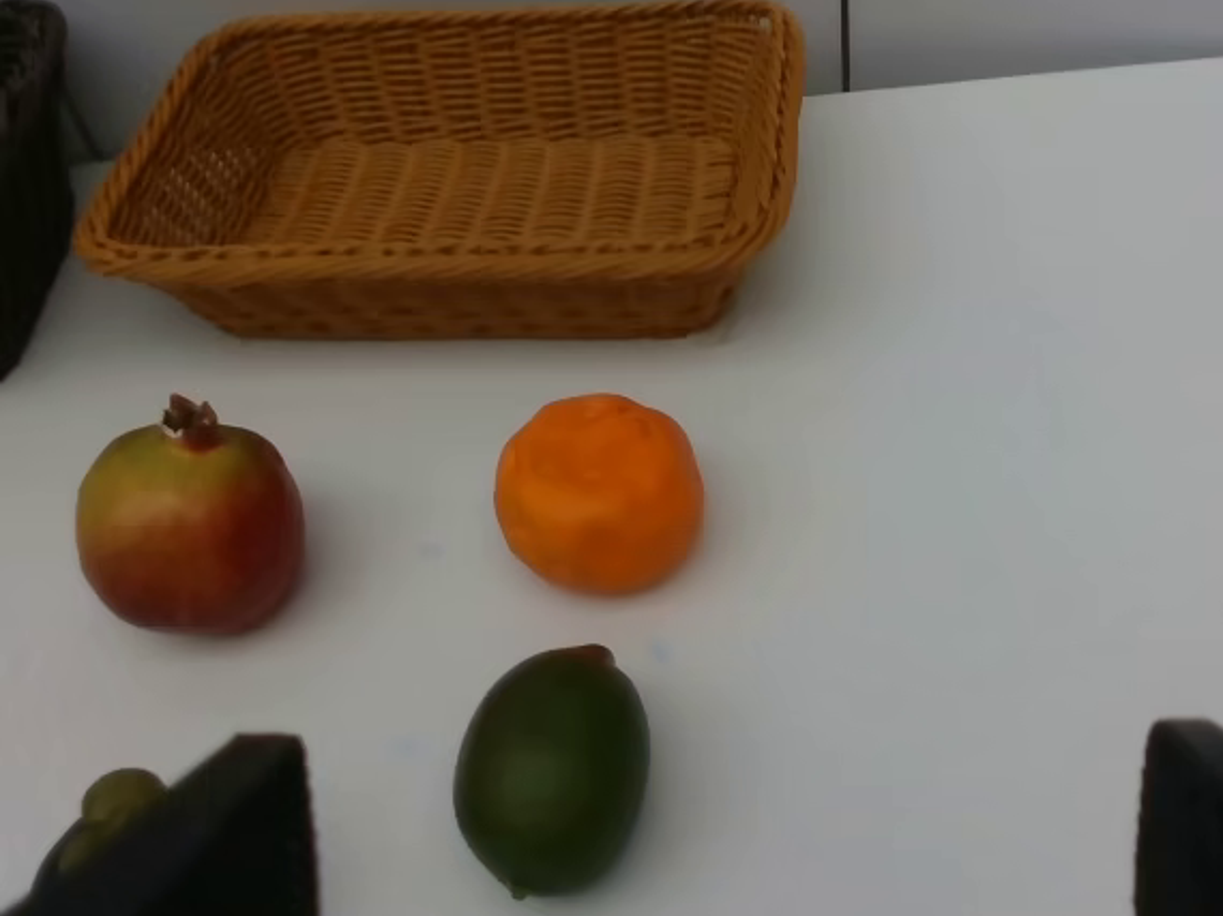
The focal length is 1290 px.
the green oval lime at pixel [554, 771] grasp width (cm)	5.7
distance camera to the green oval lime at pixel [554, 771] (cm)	36.2
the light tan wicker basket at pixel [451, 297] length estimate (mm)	302
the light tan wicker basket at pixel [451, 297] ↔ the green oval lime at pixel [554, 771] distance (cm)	23.6
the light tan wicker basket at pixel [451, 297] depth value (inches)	20.9
